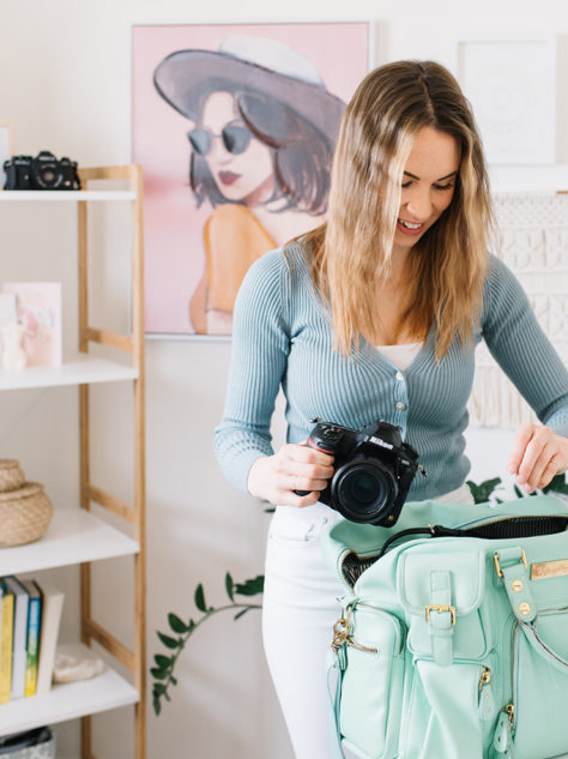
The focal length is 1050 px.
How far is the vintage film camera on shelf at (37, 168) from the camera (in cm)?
211.5
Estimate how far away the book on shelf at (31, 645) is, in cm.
220.7
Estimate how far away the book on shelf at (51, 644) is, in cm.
221.9
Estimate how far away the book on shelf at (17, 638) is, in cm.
218.8
